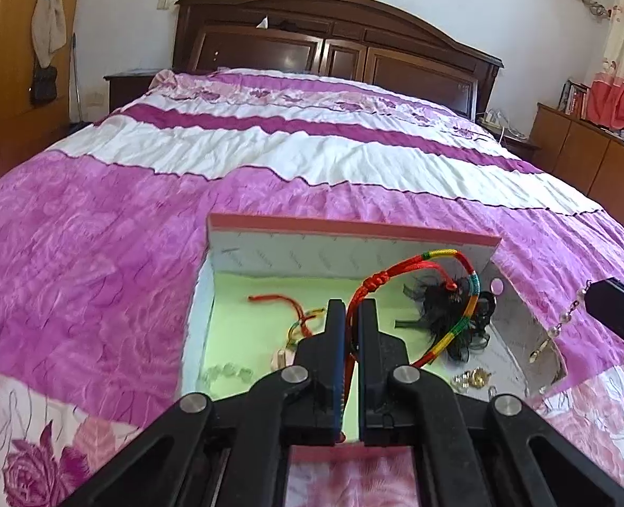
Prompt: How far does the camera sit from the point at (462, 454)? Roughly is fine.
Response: 0.05 meters

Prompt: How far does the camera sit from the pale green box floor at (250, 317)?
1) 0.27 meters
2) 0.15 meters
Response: 1) 0.27 meters

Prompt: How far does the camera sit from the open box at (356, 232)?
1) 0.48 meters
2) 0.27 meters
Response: 2) 0.27 meters

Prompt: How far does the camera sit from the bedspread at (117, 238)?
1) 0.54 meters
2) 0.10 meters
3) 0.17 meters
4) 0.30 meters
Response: 4) 0.30 meters

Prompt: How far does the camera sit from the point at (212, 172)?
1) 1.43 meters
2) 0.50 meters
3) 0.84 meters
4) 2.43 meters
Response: 2) 0.50 meters

